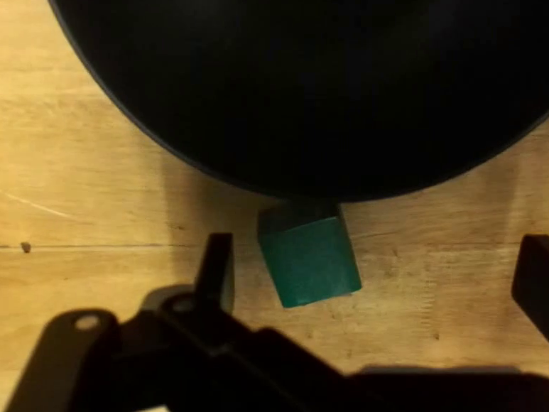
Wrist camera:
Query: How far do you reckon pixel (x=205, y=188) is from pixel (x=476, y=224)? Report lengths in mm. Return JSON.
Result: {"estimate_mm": 133}
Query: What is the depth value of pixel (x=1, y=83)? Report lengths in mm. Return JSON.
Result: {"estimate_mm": 235}
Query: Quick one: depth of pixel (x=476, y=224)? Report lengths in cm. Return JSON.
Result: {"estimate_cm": 25.2}
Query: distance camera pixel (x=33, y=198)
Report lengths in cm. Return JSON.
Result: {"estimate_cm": 25.5}
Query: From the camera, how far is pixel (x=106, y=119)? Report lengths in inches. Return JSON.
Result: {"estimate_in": 9.4}
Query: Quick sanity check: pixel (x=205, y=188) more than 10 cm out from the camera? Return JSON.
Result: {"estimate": true}
